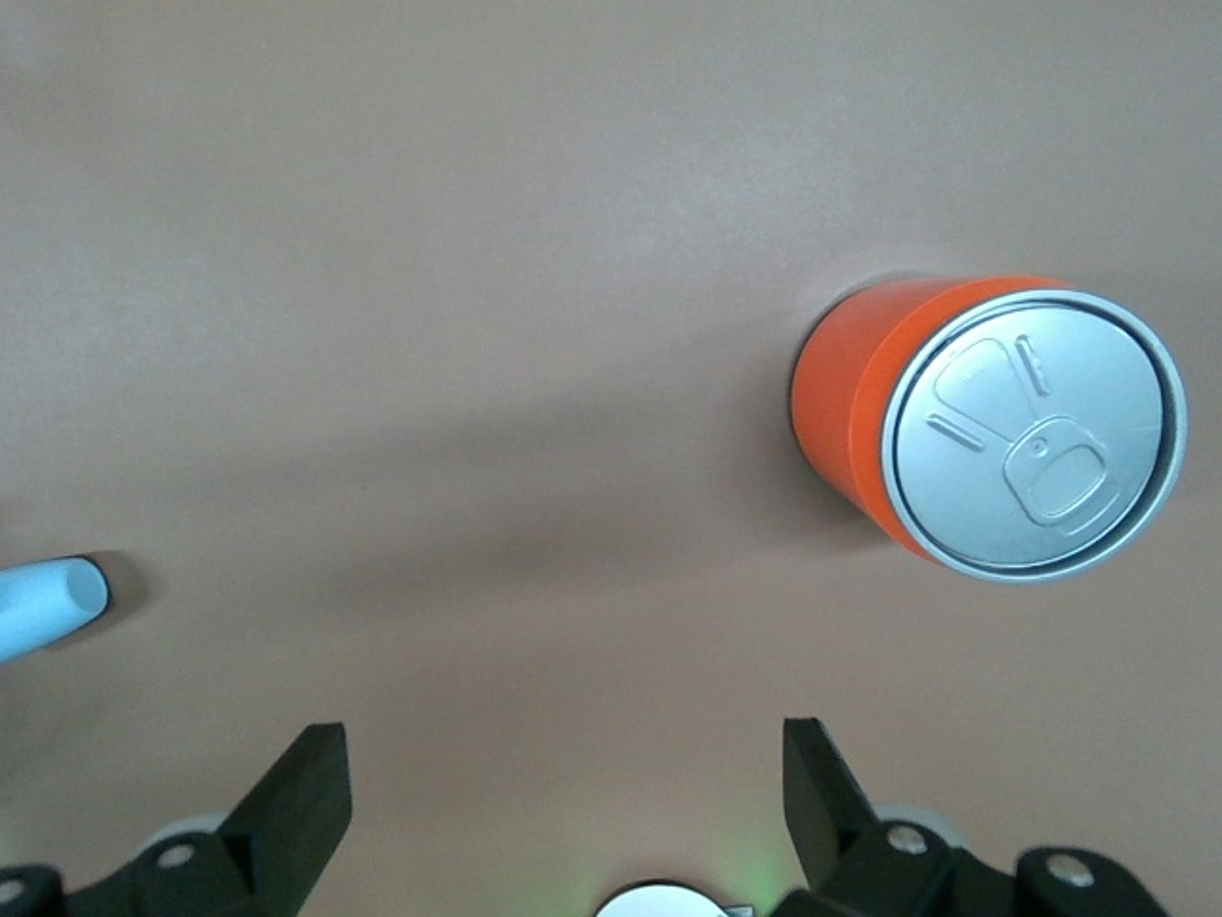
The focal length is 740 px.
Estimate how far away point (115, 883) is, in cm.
10.3
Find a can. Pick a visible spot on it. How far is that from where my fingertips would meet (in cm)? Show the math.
Where the fingertips would meet: at (567, 730), depth ≈ 16.4 cm
Can: at (999, 419), depth ≈ 40.0 cm
Forward = object depth - fingertip depth = 40.0 - 16.4 = 23.6 cm
Right of the fingertips ≈ 22.0 cm
Down from the fingertips ≈ -8.3 cm
Straight-line distance = sqrt(forward^2 + right^2 + down^2) = sqrt(23.6^2 + 22.0^2 + (-8.3)^2) = 33.3 cm
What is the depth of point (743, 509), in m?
0.63
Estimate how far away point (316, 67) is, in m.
0.56
